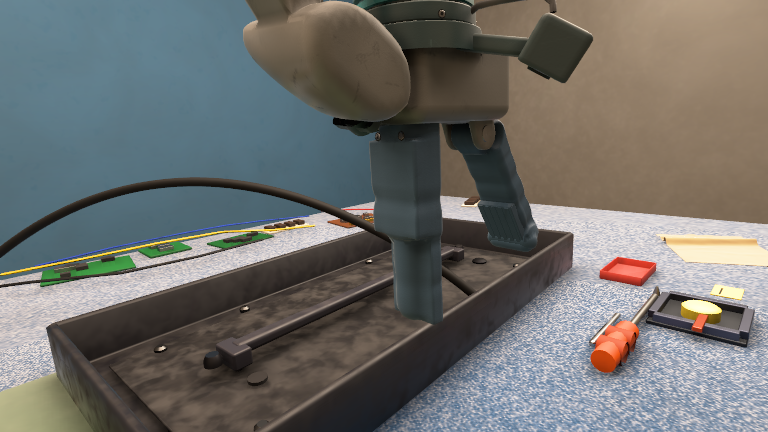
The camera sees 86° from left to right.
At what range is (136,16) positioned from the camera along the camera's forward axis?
5.886ft

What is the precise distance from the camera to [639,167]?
80.55 inches

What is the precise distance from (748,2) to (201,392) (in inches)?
91.68

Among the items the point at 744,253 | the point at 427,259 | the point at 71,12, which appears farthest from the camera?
the point at 71,12

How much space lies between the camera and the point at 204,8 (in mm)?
1989

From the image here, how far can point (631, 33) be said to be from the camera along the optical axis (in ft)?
6.47

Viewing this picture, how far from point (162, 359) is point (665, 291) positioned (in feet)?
3.15

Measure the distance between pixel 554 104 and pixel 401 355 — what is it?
213.5 centimetres

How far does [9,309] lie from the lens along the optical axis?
943 mm

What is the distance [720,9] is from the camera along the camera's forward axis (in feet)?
5.70

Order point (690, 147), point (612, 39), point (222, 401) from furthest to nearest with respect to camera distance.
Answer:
1. point (612, 39)
2. point (690, 147)
3. point (222, 401)

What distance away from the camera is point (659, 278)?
3.059ft

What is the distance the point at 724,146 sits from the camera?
1.80 metres

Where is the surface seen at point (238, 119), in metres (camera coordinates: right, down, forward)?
(-0.762, -0.506, 2.167)

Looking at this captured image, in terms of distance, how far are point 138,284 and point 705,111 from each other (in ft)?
7.49

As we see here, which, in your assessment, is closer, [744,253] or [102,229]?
[744,253]

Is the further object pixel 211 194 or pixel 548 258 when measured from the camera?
pixel 211 194

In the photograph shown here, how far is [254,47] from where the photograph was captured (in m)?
0.18

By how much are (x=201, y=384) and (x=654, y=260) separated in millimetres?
1063

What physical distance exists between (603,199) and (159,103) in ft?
7.39

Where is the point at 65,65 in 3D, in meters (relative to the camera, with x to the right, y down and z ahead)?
(-1.264, -0.597, 1.641)

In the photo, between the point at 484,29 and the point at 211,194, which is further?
the point at 484,29

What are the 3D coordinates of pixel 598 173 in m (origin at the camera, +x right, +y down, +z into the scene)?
(1.133, -0.224, 2.184)
